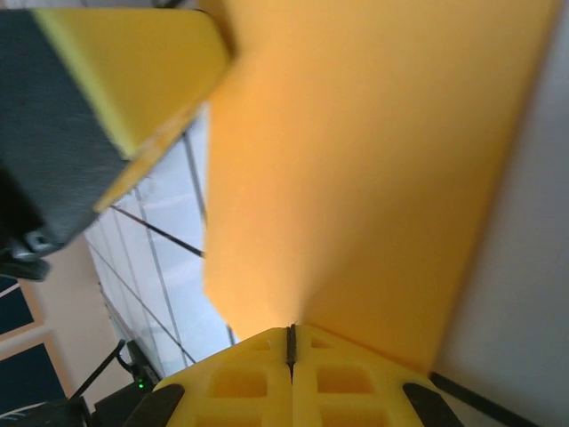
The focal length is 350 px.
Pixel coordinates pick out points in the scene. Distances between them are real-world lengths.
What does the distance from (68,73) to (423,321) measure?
9.5 centimetres

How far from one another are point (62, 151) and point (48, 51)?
0.023 m

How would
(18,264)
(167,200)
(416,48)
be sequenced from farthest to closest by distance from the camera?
(167,200) > (18,264) > (416,48)

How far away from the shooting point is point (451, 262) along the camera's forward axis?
0.216ft

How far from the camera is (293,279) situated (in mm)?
111

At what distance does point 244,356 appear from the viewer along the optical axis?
0.074 meters

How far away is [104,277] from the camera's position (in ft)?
1.793

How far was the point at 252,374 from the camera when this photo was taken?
7.1 cm

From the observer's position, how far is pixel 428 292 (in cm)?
7.2

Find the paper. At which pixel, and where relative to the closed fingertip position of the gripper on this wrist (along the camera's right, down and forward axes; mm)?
[373,168], offset (17, -45, -20)

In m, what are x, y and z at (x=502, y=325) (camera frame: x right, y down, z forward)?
(0.039, 0.019, 0.061)

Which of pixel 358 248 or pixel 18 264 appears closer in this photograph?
pixel 358 248

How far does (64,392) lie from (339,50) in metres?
0.798

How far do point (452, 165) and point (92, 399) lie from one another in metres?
0.828

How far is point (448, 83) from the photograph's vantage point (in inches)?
2.21

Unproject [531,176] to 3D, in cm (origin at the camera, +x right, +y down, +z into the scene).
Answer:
(3.6, -0.6, 5.1)

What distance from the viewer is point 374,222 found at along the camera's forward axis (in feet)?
0.255

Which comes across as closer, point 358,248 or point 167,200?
point 358,248
